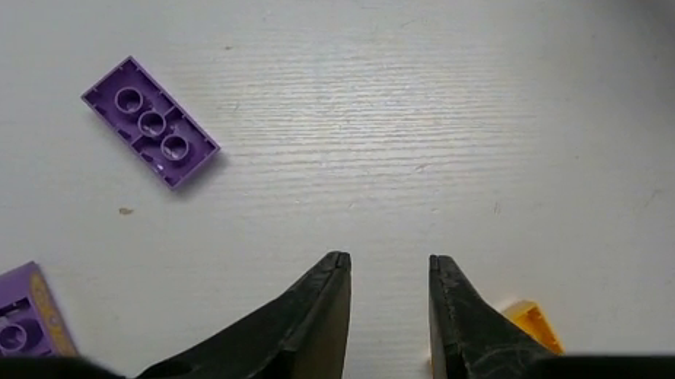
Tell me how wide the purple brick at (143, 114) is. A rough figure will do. 31mm
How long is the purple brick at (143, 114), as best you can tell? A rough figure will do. 63mm
